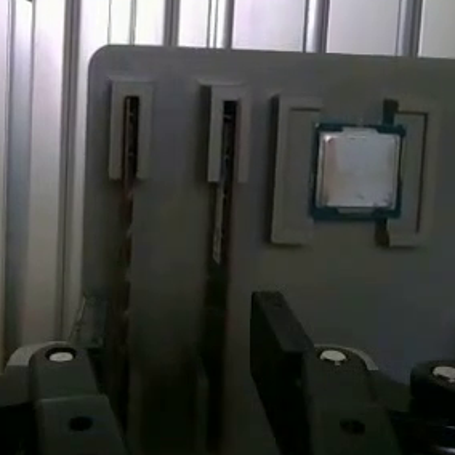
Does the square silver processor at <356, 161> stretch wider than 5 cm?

no

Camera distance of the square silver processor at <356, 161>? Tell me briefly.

Somewhere near 24.4 cm.

